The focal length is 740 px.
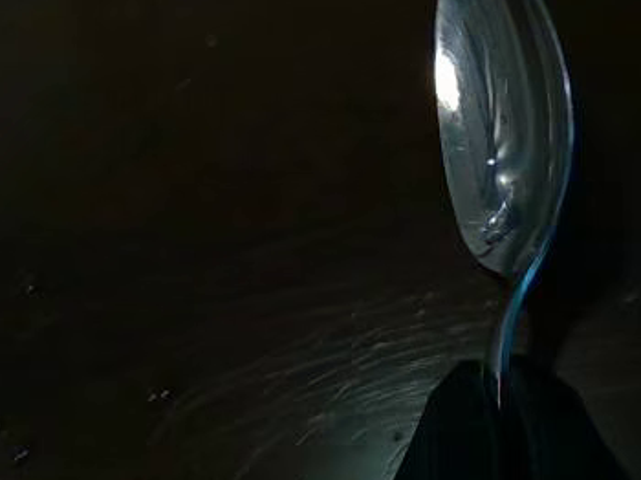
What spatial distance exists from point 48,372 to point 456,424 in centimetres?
11.7

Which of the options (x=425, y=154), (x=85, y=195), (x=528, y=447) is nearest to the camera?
(x=528, y=447)

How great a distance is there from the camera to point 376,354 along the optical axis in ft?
0.437

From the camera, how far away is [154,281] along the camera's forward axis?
6.60 inches

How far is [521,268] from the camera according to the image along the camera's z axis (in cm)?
10.6

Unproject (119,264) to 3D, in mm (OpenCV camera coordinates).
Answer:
(-45, 6, 175)

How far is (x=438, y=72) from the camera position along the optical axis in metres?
0.123

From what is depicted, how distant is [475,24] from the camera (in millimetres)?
120

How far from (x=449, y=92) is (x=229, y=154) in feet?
0.218

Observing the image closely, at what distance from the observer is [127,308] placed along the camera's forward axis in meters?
0.168

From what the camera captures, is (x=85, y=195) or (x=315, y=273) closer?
(x=315, y=273)

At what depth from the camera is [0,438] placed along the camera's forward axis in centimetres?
17.1

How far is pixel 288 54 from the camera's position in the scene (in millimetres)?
178

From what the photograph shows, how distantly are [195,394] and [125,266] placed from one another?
40 mm

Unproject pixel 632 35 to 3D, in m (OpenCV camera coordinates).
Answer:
(0.057, -0.038, 0.132)

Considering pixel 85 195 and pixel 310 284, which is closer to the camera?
pixel 310 284

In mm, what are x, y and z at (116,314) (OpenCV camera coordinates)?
(-45, 17, 169)

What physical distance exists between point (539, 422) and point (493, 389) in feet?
0.034

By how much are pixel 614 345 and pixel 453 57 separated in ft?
0.176

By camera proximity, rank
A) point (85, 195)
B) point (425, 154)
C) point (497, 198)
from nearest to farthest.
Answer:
point (497, 198) → point (425, 154) → point (85, 195)

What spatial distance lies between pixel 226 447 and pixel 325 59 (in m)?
0.088

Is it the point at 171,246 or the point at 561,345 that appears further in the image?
the point at 171,246

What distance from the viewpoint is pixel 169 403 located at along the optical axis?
0.152 metres
